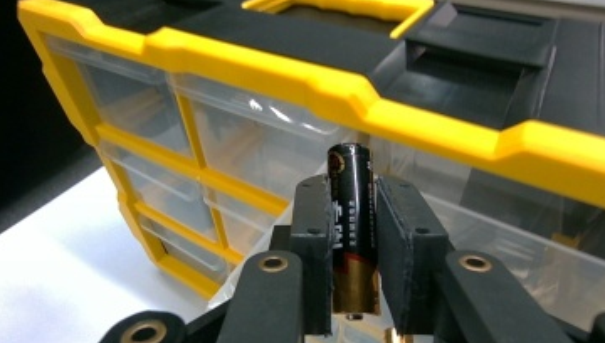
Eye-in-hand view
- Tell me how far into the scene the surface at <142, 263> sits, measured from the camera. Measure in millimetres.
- 471 mm
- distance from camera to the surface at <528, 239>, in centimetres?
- 12.2 cm
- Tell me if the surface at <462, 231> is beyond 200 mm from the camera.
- no
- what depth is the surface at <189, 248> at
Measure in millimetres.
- 362 mm
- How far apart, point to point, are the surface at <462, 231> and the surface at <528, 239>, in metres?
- 0.022 m
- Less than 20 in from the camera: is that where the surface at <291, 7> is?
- yes
